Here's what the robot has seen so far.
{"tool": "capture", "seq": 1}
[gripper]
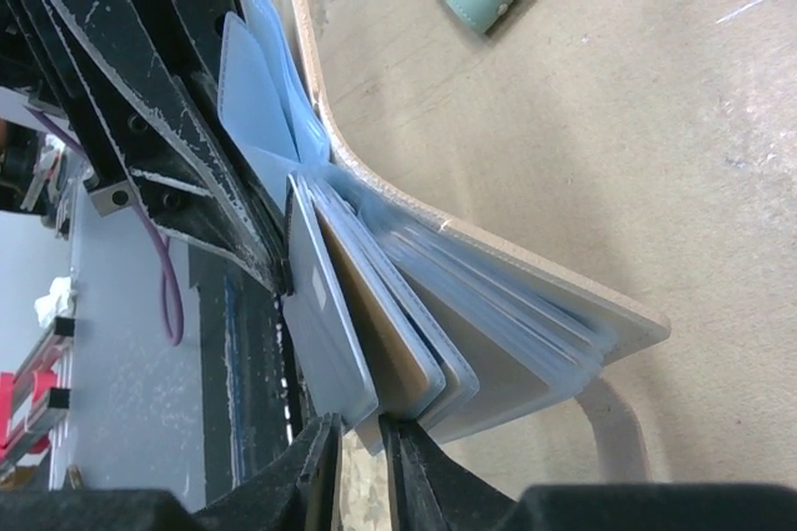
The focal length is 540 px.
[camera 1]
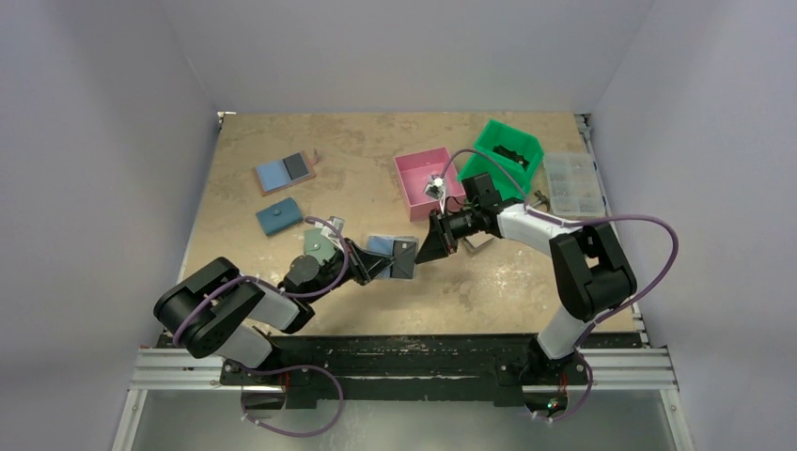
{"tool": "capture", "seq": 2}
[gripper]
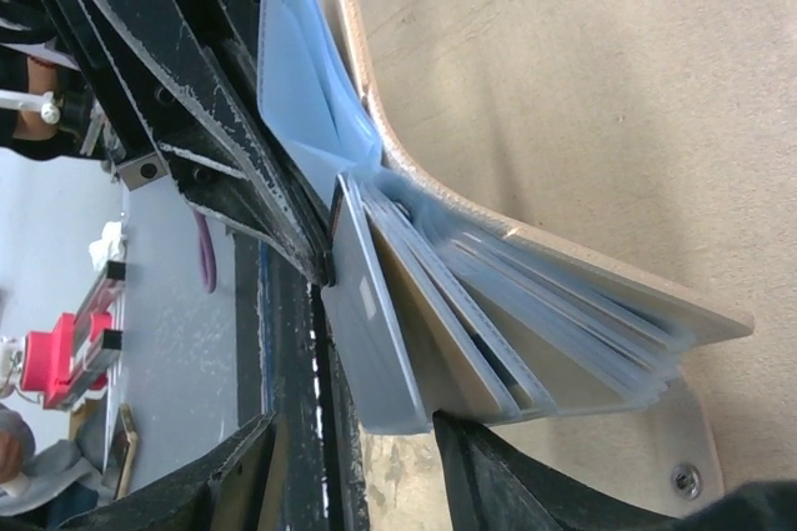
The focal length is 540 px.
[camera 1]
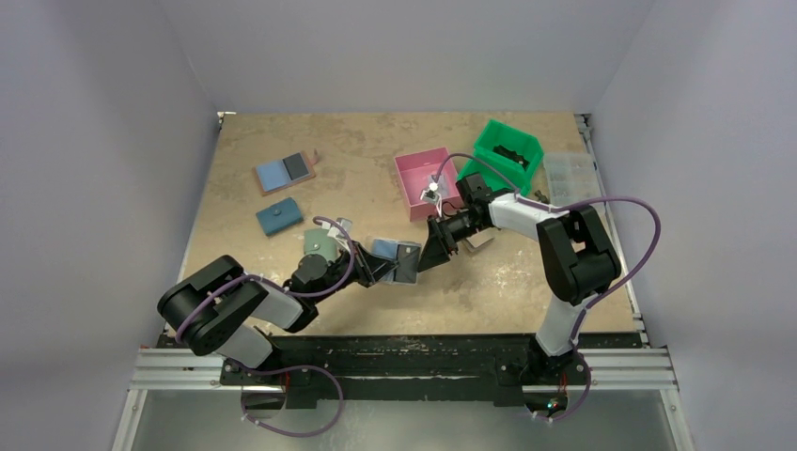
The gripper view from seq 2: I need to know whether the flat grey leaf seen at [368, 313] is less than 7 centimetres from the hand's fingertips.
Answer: yes
